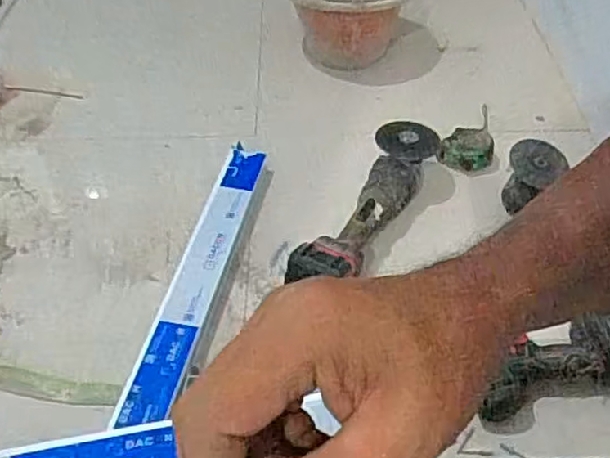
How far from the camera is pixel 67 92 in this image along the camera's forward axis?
1.182 m

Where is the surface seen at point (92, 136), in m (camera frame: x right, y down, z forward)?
(-0.361, -0.158, 1.126)

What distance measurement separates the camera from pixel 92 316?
878 mm

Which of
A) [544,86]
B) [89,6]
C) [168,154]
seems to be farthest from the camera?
[89,6]

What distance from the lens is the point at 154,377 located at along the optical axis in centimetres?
78.5

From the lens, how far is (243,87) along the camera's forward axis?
3.838ft

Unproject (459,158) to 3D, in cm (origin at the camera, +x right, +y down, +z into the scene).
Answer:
(25.2, -11.5, 102.5)

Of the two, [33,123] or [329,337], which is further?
[33,123]

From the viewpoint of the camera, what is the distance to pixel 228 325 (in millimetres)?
865

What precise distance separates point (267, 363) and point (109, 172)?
92.9 centimetres

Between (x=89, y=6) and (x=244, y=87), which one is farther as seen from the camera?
(x=89, y=6)

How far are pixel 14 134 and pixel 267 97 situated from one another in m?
0.442

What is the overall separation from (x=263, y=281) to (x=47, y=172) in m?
0.424

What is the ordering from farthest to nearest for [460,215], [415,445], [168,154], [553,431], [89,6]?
[89,6], [168,154], [460,215], [553,431], [415,445]

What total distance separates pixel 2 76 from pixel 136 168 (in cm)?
30.3

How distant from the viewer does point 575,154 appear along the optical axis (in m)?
1.121

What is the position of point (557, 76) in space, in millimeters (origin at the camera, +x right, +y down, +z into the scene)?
(509, -308, 1253)

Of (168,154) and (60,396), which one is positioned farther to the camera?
(168,154)

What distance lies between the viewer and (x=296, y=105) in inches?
47.67

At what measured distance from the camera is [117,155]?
1.105m

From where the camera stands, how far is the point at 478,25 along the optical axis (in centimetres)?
120.4

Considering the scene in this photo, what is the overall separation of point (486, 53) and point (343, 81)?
0.949 ft

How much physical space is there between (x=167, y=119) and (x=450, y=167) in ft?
1.622
